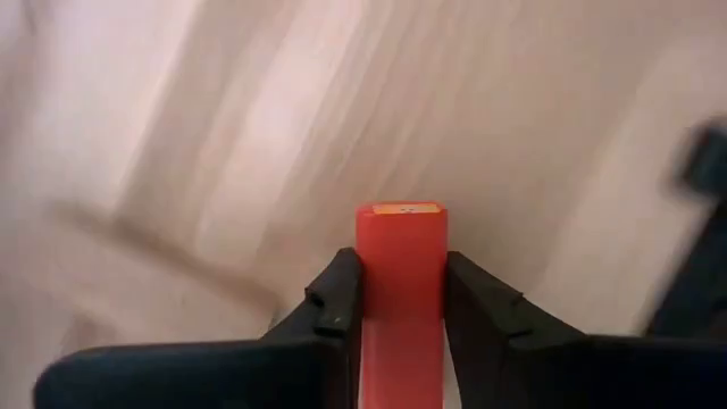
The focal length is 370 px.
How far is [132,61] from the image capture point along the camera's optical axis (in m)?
0.107

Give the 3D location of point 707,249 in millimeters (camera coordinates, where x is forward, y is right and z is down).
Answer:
(131, 123, 15)

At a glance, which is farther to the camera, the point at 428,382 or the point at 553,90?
the point at 553,90

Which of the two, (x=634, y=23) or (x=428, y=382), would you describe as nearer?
(x=428, y=382)

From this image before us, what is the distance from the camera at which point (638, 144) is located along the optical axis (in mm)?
126

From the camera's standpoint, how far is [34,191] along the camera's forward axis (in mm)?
108

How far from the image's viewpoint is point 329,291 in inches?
3.06

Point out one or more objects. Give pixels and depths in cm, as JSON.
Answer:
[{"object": "red block", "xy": [400, 245], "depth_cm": 9.3}]

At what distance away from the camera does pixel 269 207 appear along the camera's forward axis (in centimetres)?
11.6

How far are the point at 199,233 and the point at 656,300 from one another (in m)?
0.160

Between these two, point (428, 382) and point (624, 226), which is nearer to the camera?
point (428, 382)

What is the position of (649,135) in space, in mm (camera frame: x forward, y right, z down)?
(125, 97, -25)

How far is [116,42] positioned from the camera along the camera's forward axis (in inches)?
4.17

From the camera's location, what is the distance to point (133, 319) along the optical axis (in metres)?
0.115

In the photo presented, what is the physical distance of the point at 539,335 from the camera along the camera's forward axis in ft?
0.201

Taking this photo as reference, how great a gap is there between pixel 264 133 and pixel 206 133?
0.057 ft

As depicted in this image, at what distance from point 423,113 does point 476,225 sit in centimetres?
4.1

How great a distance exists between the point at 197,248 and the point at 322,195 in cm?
4.2
